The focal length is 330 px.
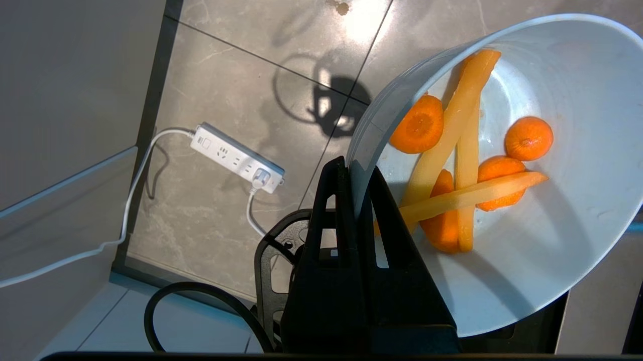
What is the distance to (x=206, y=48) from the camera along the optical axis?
66.6 cm

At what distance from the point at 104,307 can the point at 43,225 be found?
36.1 cm

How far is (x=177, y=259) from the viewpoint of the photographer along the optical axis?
0.878 metres

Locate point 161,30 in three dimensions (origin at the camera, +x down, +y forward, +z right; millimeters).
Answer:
(-315, 655, -326)

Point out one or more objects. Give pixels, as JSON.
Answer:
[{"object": "dish", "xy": [567, 235]}]

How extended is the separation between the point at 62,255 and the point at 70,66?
0.325 m

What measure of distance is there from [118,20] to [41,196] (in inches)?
10.35

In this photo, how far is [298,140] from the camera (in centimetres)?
73.0

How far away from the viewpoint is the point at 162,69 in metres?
0.685

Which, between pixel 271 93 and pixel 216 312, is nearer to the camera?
pixel 271 93

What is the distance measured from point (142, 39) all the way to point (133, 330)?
609 mm

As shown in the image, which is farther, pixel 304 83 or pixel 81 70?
pixel 304 83

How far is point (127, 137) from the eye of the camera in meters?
0.606

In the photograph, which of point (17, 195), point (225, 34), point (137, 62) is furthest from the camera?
point (225, 34)

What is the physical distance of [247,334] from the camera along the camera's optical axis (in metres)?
0.861

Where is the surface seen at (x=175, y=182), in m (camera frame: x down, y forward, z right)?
(-0.009, 0.787, -0.355)

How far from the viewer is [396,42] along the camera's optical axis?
647 millimetres

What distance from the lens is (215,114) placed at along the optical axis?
0.718 m
